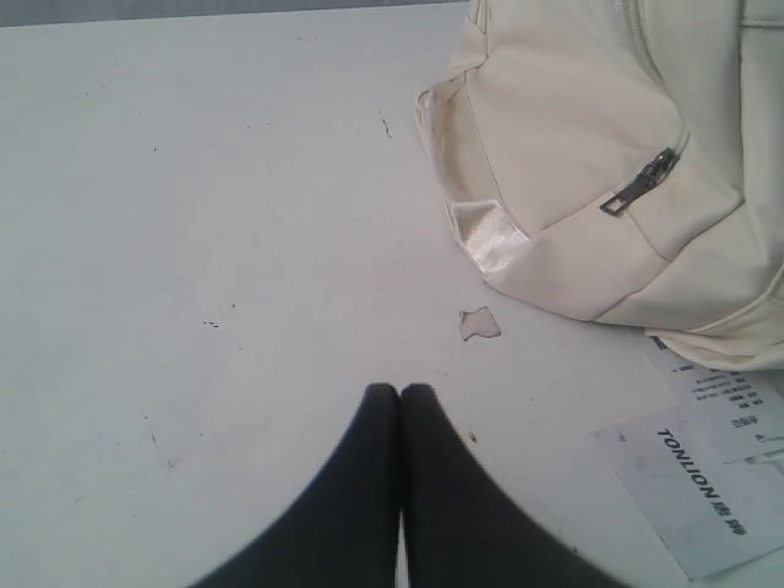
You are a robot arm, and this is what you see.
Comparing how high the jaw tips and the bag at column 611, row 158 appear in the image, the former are lower.
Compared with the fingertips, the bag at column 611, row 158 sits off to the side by 11 centimeters to the right.
